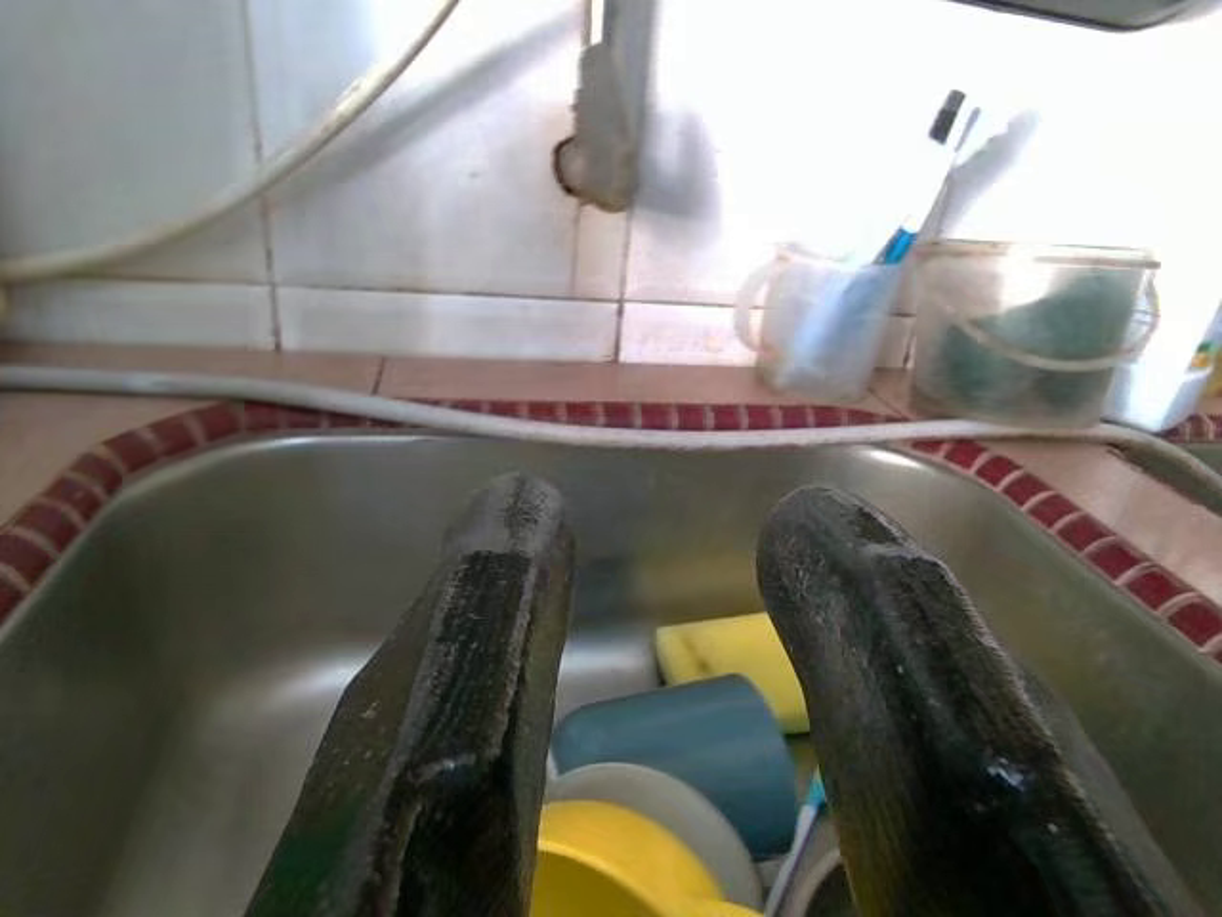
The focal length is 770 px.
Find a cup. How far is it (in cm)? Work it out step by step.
Pixel: (711, 734)
Opposite edges: (600, 702), (796, 788)
Size in the image = sqrt((796 - 600)^2 + (788 - 702)^2) = 214 px
Physical size: about 8.7 cm
Depth = focal length * physical size / size in the image = 770 * 8.7 / 214 = 31.3 cm
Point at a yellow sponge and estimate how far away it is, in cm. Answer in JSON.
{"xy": [697, 650], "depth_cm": 41.2}
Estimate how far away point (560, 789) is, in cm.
28.2
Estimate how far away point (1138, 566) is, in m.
0.30
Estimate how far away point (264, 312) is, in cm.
40.4
